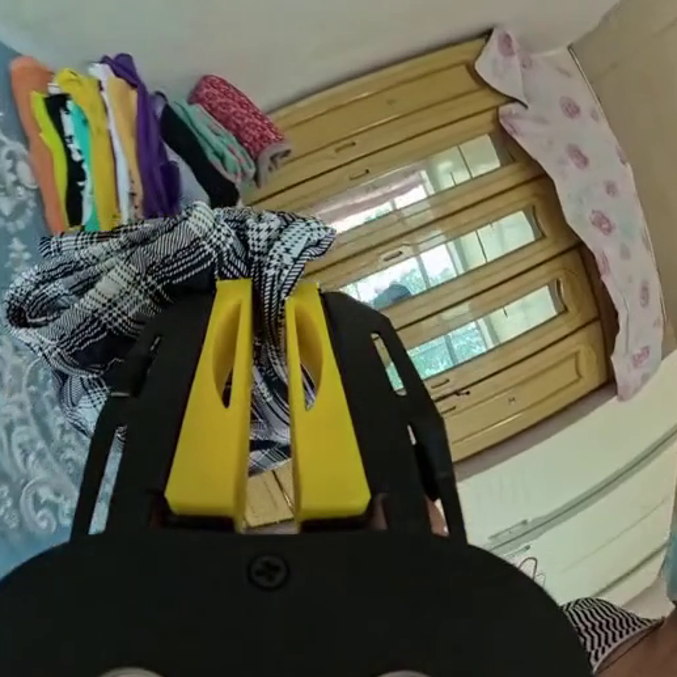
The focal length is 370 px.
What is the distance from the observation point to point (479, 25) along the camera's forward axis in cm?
146.3

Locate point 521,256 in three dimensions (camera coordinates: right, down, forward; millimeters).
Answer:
(1022, -422, 1890)

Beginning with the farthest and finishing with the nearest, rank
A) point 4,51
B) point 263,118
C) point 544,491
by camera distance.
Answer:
point 544,491, point 263,118, point 4,51

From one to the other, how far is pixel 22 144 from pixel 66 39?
0.406 metres

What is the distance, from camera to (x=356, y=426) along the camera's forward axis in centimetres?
8.1

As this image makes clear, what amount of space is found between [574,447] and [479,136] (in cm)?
184.6

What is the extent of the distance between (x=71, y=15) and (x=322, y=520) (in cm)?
120.3

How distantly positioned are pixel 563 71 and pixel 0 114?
265.9 centimetres

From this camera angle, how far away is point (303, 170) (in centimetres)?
178.2

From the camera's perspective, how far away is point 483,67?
1.586 meters

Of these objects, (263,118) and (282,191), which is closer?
(263,118)

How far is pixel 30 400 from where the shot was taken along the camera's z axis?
1.507ft

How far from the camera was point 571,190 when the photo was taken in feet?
5.419

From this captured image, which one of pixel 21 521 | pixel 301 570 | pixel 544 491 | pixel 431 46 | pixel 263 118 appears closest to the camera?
pixel 301 570

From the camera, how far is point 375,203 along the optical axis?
6.083ft

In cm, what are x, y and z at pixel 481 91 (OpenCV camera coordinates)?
(84.0, -129.8, 166.6)

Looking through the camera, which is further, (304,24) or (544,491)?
(544,491)

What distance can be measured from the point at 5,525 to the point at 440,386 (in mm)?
1954

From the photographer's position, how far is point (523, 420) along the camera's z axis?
2056mm

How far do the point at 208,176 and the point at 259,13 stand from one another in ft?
2.020

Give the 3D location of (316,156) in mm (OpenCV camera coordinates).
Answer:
(-92, -943, 1769)

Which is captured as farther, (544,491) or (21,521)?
(544,491)

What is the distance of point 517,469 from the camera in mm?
2008
